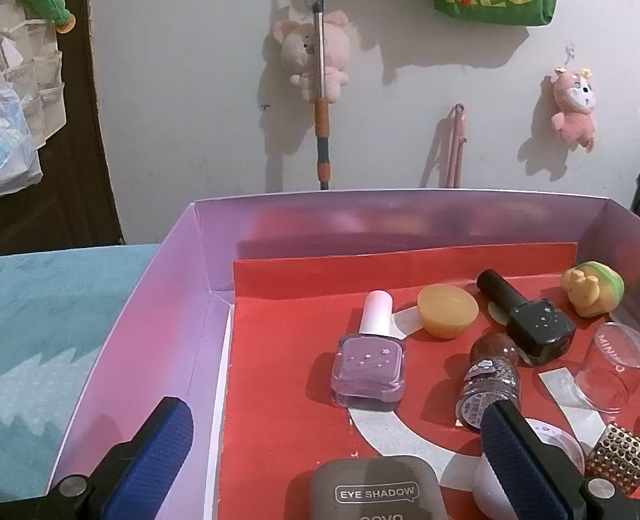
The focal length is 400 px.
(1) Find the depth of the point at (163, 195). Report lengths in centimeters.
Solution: 119.4cm
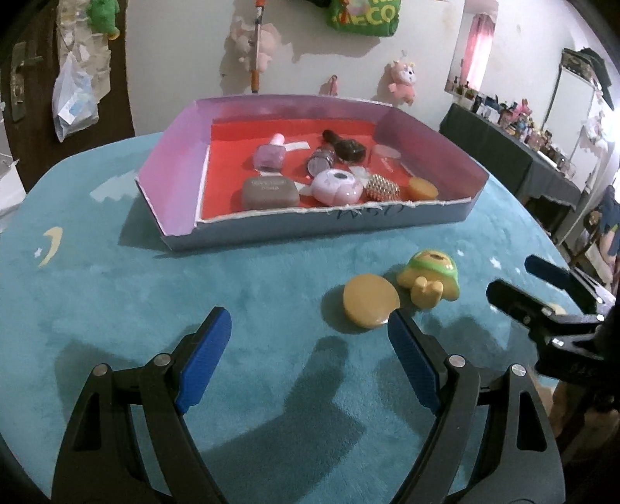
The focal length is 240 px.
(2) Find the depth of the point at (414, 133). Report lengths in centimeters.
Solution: 30.2cm
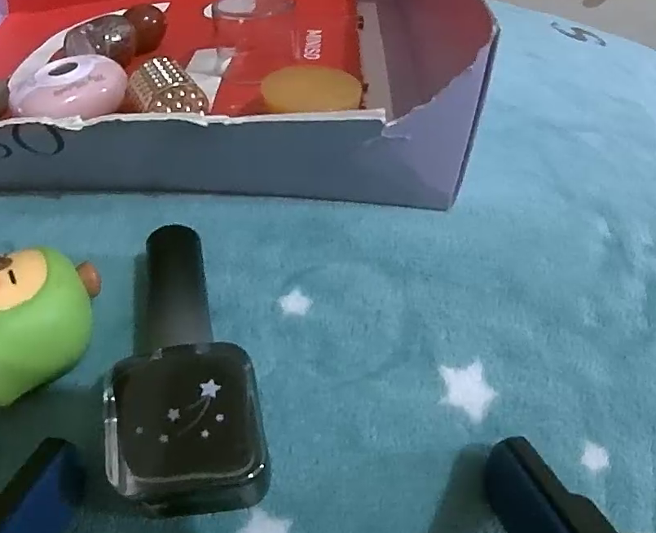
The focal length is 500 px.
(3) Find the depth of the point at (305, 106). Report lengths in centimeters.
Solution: 17.2cm
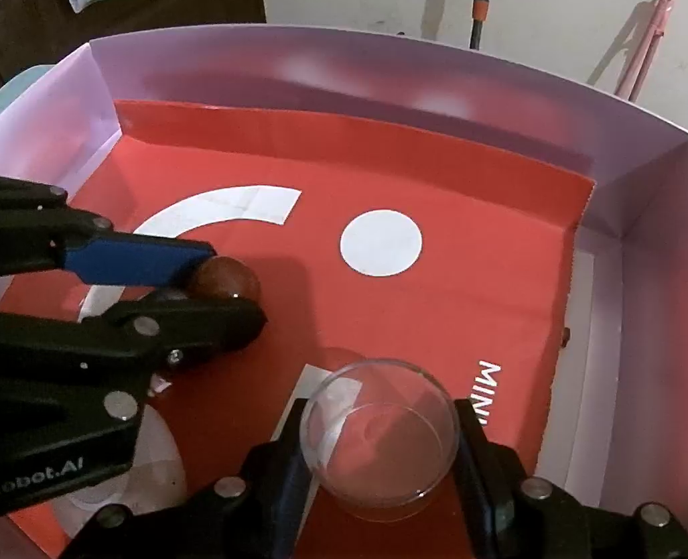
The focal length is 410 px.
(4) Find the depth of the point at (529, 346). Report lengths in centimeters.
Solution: 13.3cm
